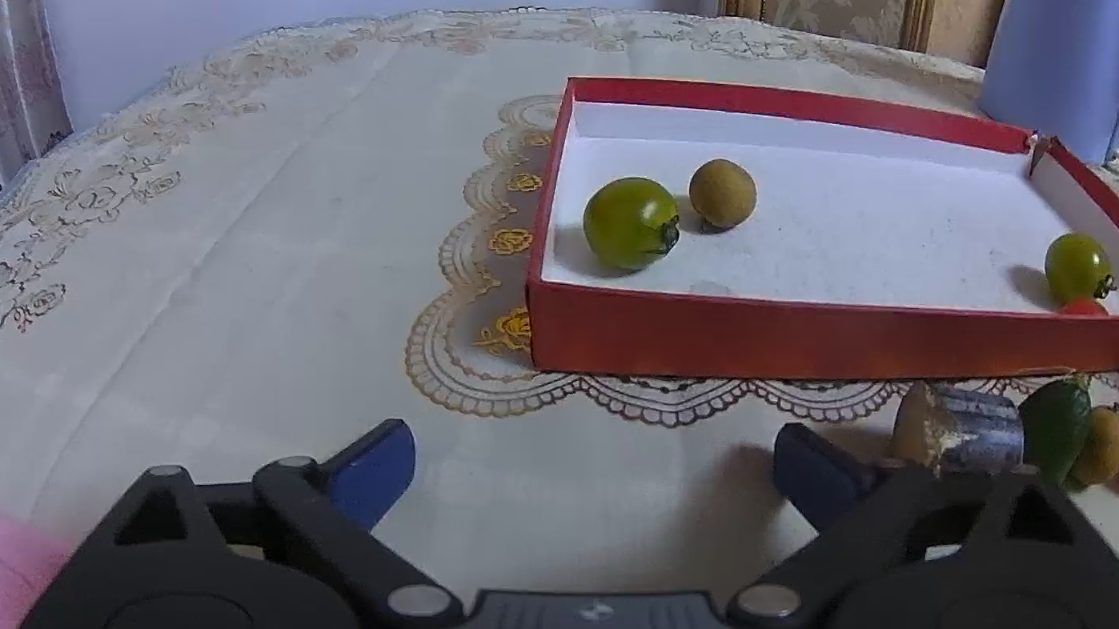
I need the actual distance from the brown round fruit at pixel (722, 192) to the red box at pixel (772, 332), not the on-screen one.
roughly 0.084 m

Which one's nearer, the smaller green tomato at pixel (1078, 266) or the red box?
the red box

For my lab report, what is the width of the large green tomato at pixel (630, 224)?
roughly 0.035 m

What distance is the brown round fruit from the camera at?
roughly 0.231 m

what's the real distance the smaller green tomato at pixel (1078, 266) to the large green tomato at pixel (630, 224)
roughly 0.203 m

